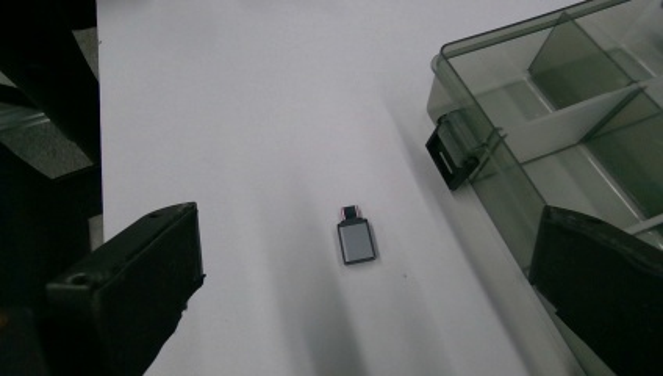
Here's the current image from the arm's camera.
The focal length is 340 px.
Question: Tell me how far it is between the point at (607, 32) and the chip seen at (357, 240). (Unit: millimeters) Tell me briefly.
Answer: ~173 mm

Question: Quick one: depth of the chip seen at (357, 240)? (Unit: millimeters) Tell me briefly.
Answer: Close to 150 mm.

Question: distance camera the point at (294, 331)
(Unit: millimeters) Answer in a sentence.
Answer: The depth is 142 mm.

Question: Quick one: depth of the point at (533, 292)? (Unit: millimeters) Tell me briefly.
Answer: Looks like 139 mm.

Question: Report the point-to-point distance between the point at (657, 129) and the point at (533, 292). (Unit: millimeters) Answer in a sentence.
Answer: It comes to 80 mm.

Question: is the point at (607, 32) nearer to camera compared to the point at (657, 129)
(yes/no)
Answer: No.

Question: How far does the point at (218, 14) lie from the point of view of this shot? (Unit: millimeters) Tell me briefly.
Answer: About 231 mm from the camera.

